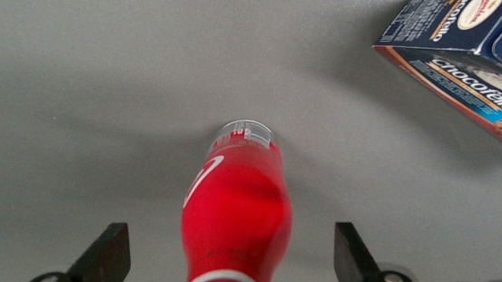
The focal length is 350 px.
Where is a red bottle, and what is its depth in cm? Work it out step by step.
Position in the image: (237, 217)
Opposite edges: (182, 221), (290, 228)
Apparent size = √((290 − 182)² + (228 − 221)²) = 108 px
Real size ≈ 4.5 cm
Distance = focal length × real size ÷ apparent size = 350 × 4.5 ÷ 108 = 14.6 cm
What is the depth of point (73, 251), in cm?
28.8
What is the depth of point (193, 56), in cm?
25.8
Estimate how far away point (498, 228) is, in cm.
28.3
